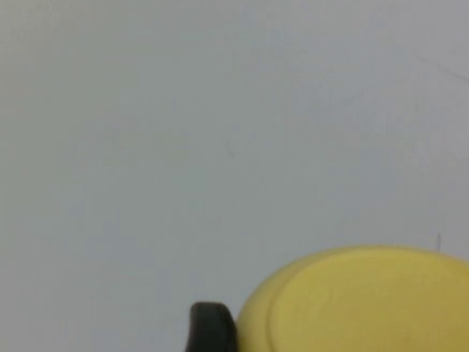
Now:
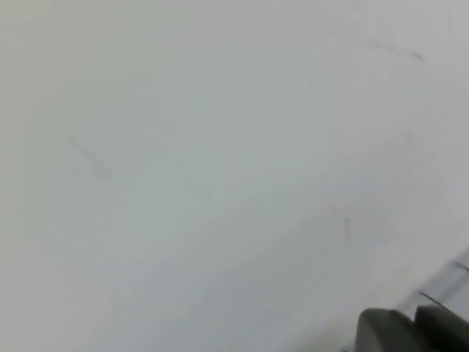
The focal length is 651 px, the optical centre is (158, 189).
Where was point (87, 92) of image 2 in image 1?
[227, 102]
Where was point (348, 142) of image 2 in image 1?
[442, 178]
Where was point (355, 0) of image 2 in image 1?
[450, 56]
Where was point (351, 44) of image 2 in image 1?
[446, 92]
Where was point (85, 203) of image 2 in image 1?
[215, 193]
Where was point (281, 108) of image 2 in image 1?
[383, 139]
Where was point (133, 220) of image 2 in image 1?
[251, 215]
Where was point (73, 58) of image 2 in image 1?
[220, 75]
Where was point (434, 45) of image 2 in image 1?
out of view
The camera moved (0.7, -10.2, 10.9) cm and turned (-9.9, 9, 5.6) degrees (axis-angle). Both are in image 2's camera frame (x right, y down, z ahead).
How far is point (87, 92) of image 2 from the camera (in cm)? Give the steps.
Match in image 1: (227, 102)
Lens distortion: small
With the camera's turn undone = (227, 102) rotated by (9.9, -9, -5.6) degrees = (110, -18)
Parallax in y = -18 - 92 = -110 px
Pixels from centre = -18 - 189 = -207 px
Depth = (focal length * move down - pixels from centre * move ahead) / parallax = (651 * (-10.2) - (-207) * 10.9) / (-110) = (-6640.2 - (-2256.3)) / (-110) = -4383.9 / (-110) = 39.9 cm
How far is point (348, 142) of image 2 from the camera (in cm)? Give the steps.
Match in image 1: (442, 178)
Lens distortion: small
With the camera's turn undone = (442, 178) rotated by (9.9, -9, -5.6) degrees = (324, 45)
Parallax in y = 45 - 142 = -97 px
Pixels from centre = 45 - 189 = -144 px
Depth = (focal length * move down - pixels from centre * move ahead) / parallax = (651 * (-10.2) - (-144) * 10.9) / (-97) = (-6640.2 - (-1569.6)) / (-97) = -5070.6 / (-97) = 52.3 cm
